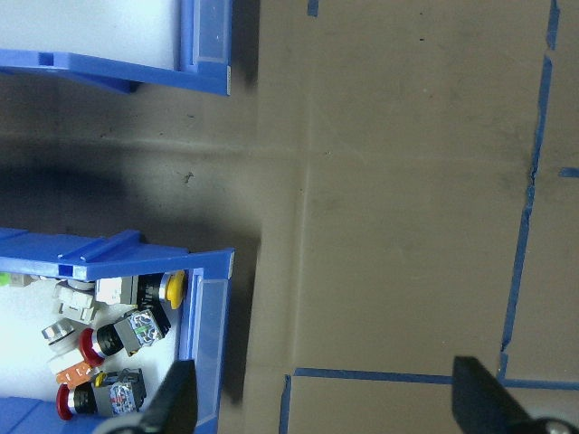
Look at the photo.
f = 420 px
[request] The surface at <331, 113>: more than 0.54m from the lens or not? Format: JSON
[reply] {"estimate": false}
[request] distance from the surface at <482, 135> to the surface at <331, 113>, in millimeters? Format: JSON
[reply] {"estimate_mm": 155}
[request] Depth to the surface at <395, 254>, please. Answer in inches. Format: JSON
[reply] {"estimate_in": 17.4}
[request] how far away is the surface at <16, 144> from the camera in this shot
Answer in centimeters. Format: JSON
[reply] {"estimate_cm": 42.3}
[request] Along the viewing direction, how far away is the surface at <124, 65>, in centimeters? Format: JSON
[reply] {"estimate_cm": 30.9}
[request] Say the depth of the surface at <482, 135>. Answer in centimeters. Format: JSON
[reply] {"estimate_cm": 42.3}
